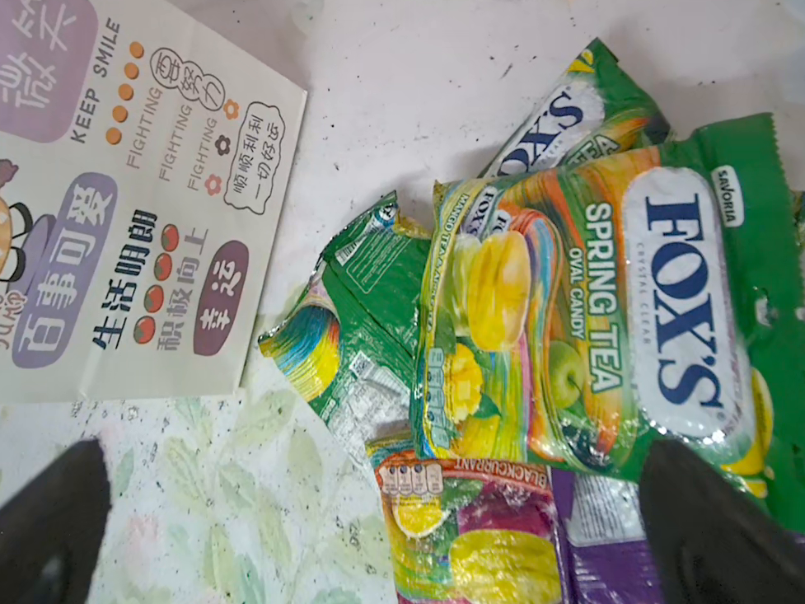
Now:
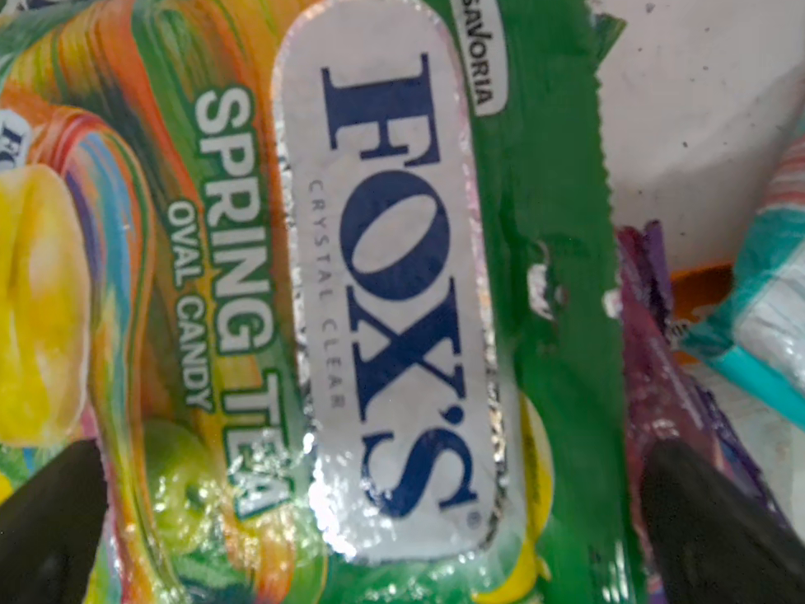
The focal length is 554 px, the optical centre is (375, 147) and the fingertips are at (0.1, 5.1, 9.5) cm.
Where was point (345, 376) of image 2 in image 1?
[651, 330]
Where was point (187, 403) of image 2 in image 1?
[572, 334]
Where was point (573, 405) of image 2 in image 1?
[783, 373]
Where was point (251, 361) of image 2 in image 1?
[604, 318]
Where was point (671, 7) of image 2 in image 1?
out of view
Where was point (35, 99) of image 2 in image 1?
[514, 205]
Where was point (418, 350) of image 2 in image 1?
[690, 325]
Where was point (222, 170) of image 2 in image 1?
[596, 236]
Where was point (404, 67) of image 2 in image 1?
[686, 198]
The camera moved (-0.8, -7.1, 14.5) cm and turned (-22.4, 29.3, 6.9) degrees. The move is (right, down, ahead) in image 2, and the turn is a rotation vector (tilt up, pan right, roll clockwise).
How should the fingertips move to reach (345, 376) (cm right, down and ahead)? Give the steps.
In image 1: (651, 330)
Lens distortion: small
Without the rotation = (651, 330) rotated by (22.4, -29.3, -6.9) degrees = (346, 83)
Disparity in y = 83 - 376 = -293 px
Pixels from centre = 83 - 147 = -64 px
Depth = (focal length * move down - pixels from centre * move ahead) / disparity = (554 * (-7.1) - (-64) * 14.5) / (-293) = (-3933.4 - (-928)) / (-293) = -3005.4 / (-293) = 10.3 cm
Right of the camera ≈ -0.5 cm
Down from the camera ≈ 3.9 cm
From the fingertips = (right, down, depth) - fingertips = (-0.5, 3.9, 10.3) - (0.1, 5.1, 9.5) = (-0.6, -1.2, 0.8) cm
Would the fingertips close on that exact spot? maybe
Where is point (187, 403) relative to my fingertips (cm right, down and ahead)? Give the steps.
In image 1: (572, 334)
Lens distortion: small
Without the rotation = (572, 334) rotated by (22.4, -29.3, -6.9) degrees = (281, 98)
Disparity in y = 98 - 403 = -305 px
Pixels from centre = 98 - 147 = -49 px
Depth = (focal length * move down - pixels from centre * move ahead) / disparity = (554 * (-7.1) - (-49) * 14.5) / (-305) = (-3933.4 - (-710.5)) / (-305) = -3222.9 / (-305) = 10.6 cm
Right of the camera ≈ -3.6 cm
Down from the camera ≈ 4.5 cm
From the fingertips = (right, down, depth) - fingertips = (-3.6, 4.5, 10.6) - (0.1, 5.1, 9.5) = (-3.7, -0.6, 1.1) cm
Would the fingertips close on that exact spot? maybe
